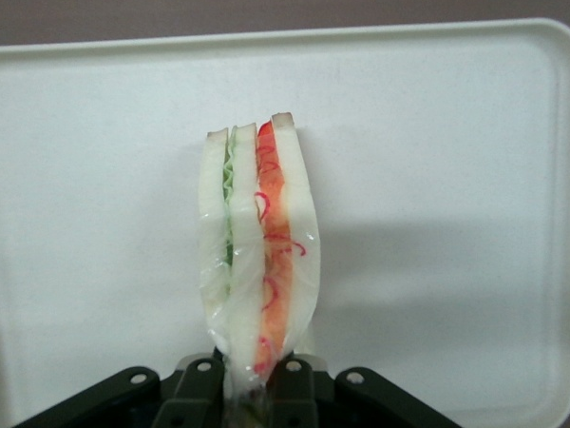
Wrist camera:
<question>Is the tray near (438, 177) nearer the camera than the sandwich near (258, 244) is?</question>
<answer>no</answer>
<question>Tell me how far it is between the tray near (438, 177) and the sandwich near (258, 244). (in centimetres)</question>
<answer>14.7</answer>
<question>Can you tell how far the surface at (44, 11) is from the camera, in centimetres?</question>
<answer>21.6</answer>
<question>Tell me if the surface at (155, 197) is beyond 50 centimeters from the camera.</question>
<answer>no</answer>
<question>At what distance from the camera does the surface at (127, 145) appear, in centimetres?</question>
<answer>22.3</answer>
